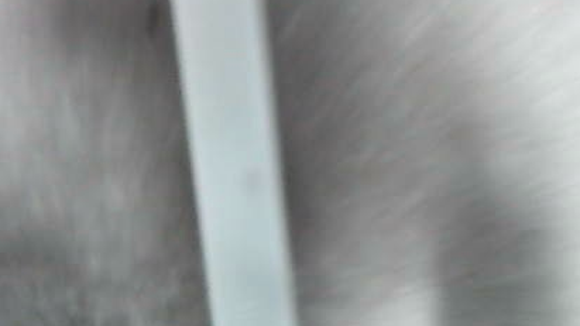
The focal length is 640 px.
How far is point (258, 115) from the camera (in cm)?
15.7
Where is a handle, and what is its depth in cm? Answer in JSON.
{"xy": [234, 195], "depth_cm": 15.6}
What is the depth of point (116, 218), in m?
0.15
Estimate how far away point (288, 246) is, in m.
0.16
